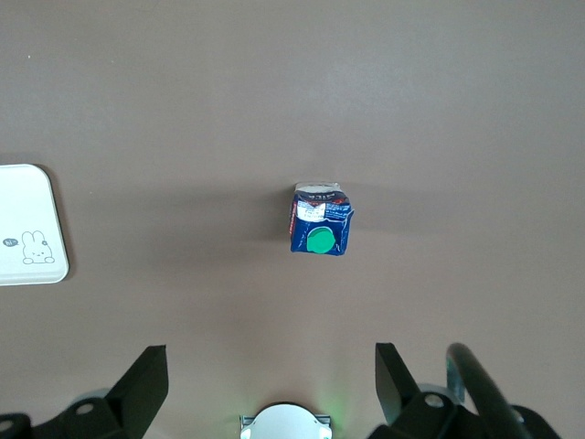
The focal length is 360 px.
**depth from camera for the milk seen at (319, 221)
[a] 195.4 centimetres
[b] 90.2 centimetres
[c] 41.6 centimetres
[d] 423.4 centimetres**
c

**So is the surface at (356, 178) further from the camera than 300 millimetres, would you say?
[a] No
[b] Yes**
b

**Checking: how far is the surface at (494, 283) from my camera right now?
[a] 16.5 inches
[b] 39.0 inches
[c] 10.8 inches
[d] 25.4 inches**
d

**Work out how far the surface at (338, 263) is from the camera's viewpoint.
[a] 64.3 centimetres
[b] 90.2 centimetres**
a

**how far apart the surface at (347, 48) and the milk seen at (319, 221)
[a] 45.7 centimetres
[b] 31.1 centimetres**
b

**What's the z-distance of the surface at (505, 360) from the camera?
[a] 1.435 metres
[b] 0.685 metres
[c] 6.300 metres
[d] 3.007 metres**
b

